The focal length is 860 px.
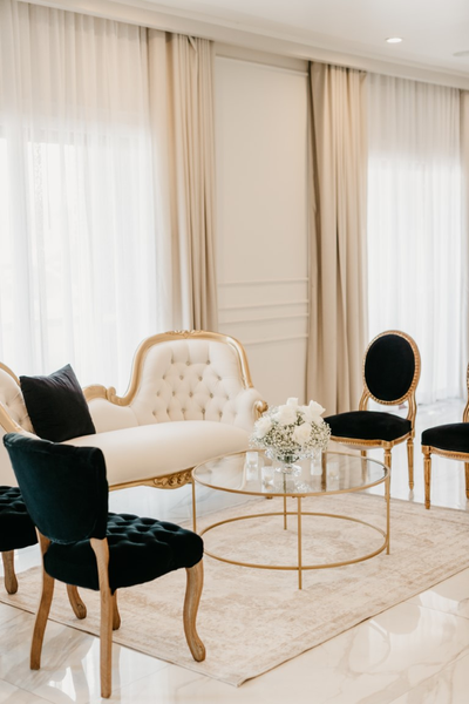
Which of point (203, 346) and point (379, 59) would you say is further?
point (379, 59)

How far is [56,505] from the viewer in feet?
9.76

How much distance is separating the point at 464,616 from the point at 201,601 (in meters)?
1.12

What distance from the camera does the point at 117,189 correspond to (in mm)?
5875

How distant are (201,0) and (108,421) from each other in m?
2.85

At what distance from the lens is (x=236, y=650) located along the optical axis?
3.28 metres

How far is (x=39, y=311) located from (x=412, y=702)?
348 cm

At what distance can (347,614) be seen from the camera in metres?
3.59

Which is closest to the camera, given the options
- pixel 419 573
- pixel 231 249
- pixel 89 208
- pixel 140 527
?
pixel 140 527

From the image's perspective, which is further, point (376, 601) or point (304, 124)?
point (304, 124)

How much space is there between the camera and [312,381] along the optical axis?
24.1 feet

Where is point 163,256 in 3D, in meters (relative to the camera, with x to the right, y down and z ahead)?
(-0.50, -0.68, 6.11)

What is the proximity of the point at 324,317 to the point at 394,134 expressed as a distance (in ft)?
6.62

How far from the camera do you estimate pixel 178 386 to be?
562cm

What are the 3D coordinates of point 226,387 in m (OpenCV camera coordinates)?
(-0.05, 0.23, 5.57)

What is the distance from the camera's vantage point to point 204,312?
630cm

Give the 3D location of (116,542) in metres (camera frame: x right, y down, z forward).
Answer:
(-0.43, 0.69, 3.10)

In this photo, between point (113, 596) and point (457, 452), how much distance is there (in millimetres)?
2308

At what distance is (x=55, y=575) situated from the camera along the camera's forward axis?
3.09 meters

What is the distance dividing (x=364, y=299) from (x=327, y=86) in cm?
187

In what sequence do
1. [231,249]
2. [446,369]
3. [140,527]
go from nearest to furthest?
[140,527], [231,249], [446,369]

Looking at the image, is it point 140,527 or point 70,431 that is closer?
point 140,527

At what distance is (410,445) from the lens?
561 centimetres
